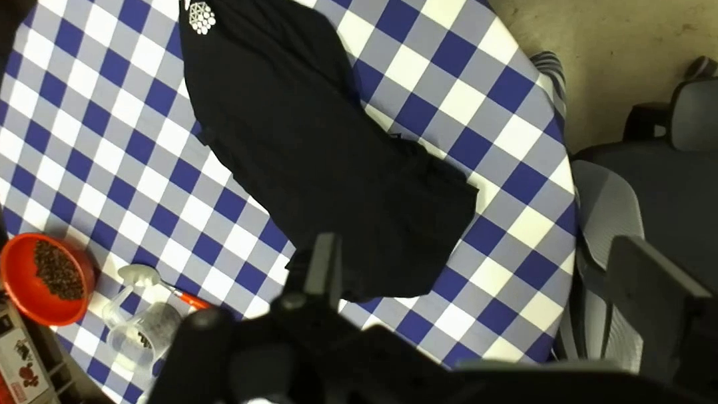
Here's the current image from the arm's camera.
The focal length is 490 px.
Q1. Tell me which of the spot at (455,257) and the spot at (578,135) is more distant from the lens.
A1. the spot at (578,135)

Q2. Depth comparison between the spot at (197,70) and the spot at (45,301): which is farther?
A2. the spot at (45,301)

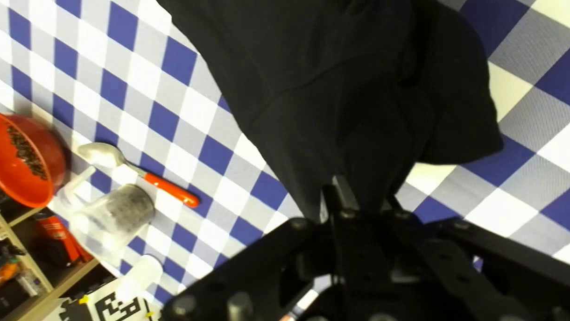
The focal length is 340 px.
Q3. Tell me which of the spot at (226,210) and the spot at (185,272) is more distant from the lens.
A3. the spot at (185,272)

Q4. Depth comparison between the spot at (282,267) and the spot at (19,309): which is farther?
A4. the spot at (19,309)

